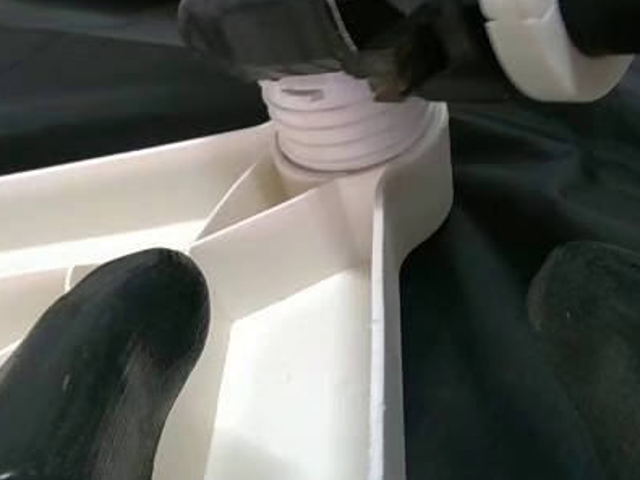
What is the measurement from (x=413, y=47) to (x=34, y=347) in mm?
97

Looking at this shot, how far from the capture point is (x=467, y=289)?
201 millimetres

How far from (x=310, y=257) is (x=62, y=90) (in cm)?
21.1

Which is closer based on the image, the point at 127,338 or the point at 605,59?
the point at 127,338

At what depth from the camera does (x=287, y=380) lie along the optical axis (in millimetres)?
180

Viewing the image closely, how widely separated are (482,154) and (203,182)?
10.0 cm

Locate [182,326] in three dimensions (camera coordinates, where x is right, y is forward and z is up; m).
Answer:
(-0.019, 0.091, -0.012)

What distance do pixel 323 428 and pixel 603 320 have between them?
98 millimetres

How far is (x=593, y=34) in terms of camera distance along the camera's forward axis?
0.120m

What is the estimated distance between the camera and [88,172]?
23.2cm

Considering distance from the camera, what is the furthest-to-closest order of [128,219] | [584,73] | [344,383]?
1. [128,219]
2. [344,383]
3. [584,73]

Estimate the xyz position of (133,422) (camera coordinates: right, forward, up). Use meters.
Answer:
(-0.020, 0.072, -0.020)

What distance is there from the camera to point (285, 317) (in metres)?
0.198

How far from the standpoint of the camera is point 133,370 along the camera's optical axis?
0.072 metres

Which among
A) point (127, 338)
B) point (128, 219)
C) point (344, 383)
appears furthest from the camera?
point (128, 219)

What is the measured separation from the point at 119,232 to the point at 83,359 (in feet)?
0.607

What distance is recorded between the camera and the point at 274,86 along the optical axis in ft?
0.604

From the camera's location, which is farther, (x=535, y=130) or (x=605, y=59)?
(x=535, y=130)

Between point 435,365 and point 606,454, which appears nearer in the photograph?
point 606,454

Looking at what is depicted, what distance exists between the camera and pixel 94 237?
0.804ft

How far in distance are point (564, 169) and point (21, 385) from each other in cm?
20.2

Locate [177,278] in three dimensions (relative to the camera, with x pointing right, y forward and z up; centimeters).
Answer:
(-2.0, 9.1, -0.5)

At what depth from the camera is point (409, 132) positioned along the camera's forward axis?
191 mm
